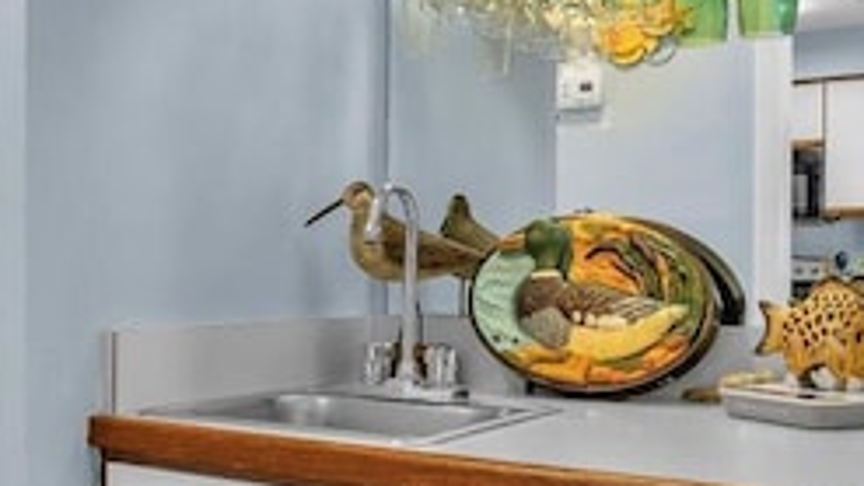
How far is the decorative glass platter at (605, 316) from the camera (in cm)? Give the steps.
Edge pixels: (466, 304), (744, 304)
Actual size ≈ 37.1 cm
Size in the image = 744 - 466 = 278 px
Focal length ≈ 1260 px
Depth = focal length · actual size / size in the image = 1260 · 37.1 / 278 = 168.2 cm
